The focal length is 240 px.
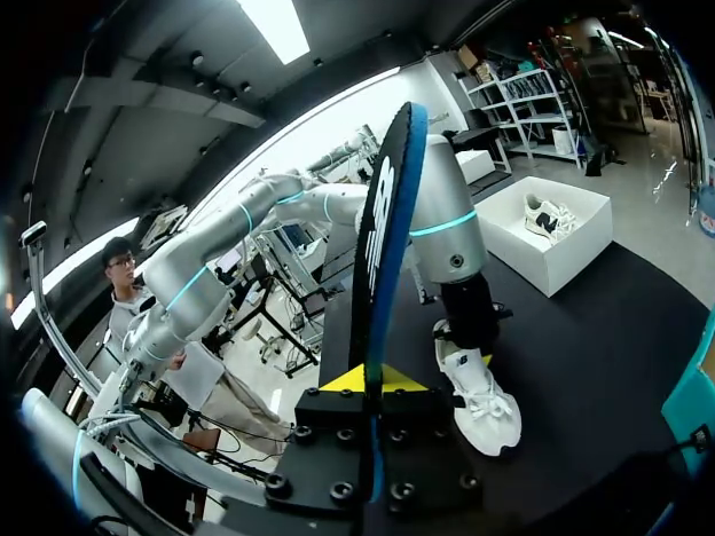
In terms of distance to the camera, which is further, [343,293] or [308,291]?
[308,291]

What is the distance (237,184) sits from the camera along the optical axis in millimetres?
4373

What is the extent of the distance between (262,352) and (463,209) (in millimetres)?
2957

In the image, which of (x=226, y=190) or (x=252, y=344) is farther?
(x=226, y=190)

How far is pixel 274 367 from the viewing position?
7.947 feet

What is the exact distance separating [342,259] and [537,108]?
4.070 meters

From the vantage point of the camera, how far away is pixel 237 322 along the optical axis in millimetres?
1787

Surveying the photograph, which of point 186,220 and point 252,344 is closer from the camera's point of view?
point 252,344

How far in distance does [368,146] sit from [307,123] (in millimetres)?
3330

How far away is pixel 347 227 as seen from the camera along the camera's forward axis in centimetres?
198.5

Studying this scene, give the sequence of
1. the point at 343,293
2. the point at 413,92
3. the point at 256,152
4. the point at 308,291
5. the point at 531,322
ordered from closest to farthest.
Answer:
the point at 531,322
the point at 343,293
the point at 308,291
the point at 413,92
the point at 256,152

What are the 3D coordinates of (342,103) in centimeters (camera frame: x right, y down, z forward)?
(-35.0, -312.9, 380.5)

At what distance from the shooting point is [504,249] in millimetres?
581

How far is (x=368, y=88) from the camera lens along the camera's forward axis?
3.663m

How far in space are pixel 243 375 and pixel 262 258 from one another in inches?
64.69

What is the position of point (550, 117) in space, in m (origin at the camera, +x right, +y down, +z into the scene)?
(2.715, -2.249, 2.098)

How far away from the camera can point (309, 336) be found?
211.2 cm

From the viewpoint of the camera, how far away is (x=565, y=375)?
0.938 ft

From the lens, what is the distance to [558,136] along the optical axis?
1.990 meters

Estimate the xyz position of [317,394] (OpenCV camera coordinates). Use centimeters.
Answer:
(-1.6, 4.8, 8.2)

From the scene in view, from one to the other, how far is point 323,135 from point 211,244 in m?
4.431

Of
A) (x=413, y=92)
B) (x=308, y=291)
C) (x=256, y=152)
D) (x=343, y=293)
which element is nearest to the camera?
(x=343, y=293)

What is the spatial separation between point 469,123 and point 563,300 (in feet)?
14.663
